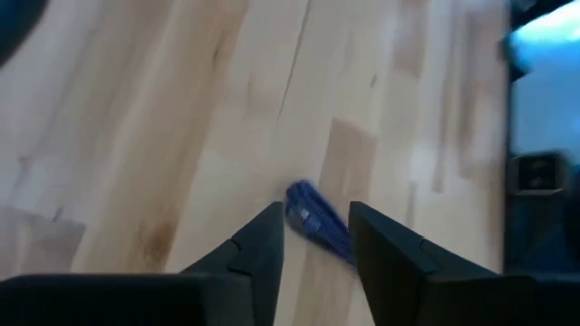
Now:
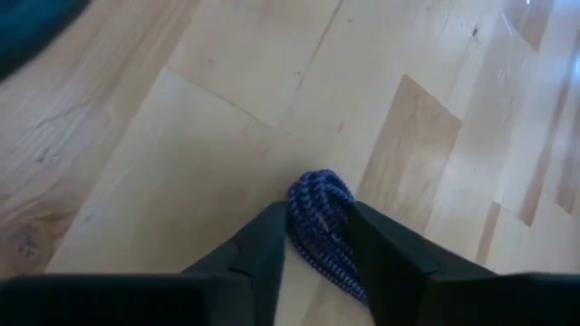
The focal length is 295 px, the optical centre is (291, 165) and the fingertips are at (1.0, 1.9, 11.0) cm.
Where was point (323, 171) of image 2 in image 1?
[303, 180]
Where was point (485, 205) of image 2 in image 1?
[404, 184]
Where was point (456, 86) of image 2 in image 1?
[368, 117]
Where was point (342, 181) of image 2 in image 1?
[309, 184]
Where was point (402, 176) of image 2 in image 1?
[345, 175]
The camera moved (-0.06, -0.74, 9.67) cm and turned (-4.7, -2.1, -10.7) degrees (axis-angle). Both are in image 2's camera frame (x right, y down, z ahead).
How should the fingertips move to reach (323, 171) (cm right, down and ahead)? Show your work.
In image 1: (303, 180)
Lens distortion: small, but the shift is too small to rely on once the turn is undone
Depth ≈ 11.0 cm
Right of the camera = (x − centre x) × depth / focal length = (323 − 291) × 11.0 / 295 = 1.2 cm
Down from the camera = (y − centre y) × depth / focal length = (171 − 165) × 11.0 / 295 = 0.2 cm
Offset = (right, down, depth) − fingertips = (1.2, 0.2, 11.0) − (1.0, 1.9, 11.0) = (0.2, -1.7, 0.0) cm
Between the fingers? maybe
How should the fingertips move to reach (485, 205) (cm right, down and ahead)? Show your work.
In image 1: (404, 184)
Lens distortion: small
With the camera's turn undone = (404, 184) rotated by (4.7, 2.1, 10.7) degrees = (413, 182)
Parallax in x = 413 − 485 = -72 px
Pixels from centre = 413 − 291 = 122 px
Depth = (focal length × move right − pixels from centre × move ahead) / parallax = (295 × (-0.06) − 122 × 9.67) / (-72) = (-17.7 − 1179.74) / (-72) = -1197.44 / (-72) = 16.6 cm
Right of the camera = (x − centre x) × depth / focal length = (485 − 291) × 16.6 / 295 = 10.9 cm
Down from the camera = (y − centre y) × depth / focal length = (205 − 165) × 16.6 / 295 = 2.3 cm
Offset = (right, down, depth) − fingertips = (10.9, 2.3, 16.6) − (1.0, 1.9, 11.0) = (9.9, 0.4, 5.6) cm
Between the fingers? no
